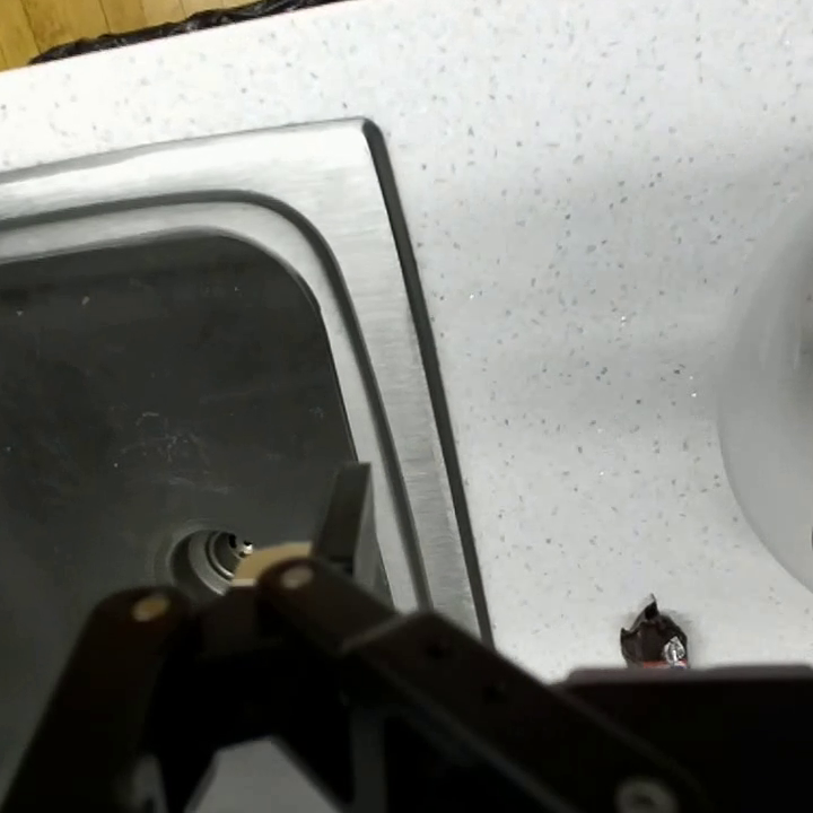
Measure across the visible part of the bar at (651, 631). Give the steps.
Actual size ~ 3.2 cm
Endpoints: (620, 631), (683, 631)
Size in pixels = 683 - 620 = 63 px
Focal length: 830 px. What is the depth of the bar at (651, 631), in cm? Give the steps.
Distance = focal length * actual size / size in pixels = 830 * 3.2 / 63 = 42.2 cm
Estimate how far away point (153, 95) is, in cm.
34.1
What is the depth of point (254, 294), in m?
0.419
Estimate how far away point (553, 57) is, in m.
0.323
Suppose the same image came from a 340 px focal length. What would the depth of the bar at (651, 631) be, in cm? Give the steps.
Distance = focal length * actual size / size in pixels = 340 * 3.2 / 63 = 17.3 cm
